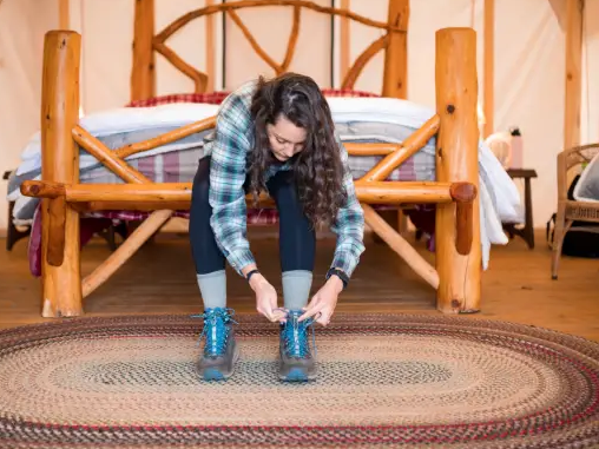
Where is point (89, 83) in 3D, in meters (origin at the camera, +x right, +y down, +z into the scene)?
(-1.22, -0.82, 4.73)

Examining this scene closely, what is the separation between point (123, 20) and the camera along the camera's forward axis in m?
4.70

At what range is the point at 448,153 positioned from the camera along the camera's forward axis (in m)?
2.57

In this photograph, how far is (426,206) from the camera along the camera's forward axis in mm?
2898

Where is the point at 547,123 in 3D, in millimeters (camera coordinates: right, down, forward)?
(1449, -593, 4863)

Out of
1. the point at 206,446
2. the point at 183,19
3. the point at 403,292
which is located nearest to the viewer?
the point at 206,446

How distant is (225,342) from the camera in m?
1.86

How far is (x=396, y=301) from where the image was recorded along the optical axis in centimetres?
285

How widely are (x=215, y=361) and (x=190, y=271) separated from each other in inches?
67.9

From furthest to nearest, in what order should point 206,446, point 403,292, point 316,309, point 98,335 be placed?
point 403,292 → point 98,335 → point 316,309 → point 206,446

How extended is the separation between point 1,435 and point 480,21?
4015 mm

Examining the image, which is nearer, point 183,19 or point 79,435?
point 79,435

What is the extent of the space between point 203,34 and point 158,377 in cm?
321

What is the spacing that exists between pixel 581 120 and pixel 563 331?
2.70m

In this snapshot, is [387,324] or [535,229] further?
[535,229]

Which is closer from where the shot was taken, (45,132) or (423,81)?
(45,132)

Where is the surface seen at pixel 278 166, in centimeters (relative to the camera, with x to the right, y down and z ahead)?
(-5, -13, 187)

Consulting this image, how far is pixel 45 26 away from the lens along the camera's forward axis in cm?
469

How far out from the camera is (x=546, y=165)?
16.0 ft

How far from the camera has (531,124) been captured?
4.87 m

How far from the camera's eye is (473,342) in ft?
7.22

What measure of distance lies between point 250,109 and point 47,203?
103 cm

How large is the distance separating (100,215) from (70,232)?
0.19 m
